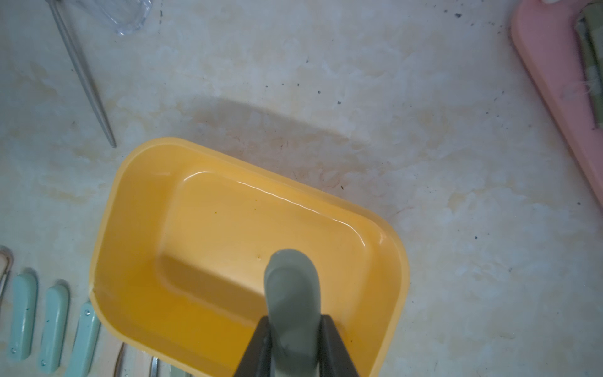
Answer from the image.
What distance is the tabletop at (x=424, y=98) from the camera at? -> 0.211 m
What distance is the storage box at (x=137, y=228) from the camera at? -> 0.195 m
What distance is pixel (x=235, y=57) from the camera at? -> 0.228 m
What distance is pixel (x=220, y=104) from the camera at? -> 0.230 m
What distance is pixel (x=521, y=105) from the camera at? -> 0.203 m
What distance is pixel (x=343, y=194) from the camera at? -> 0.219 m
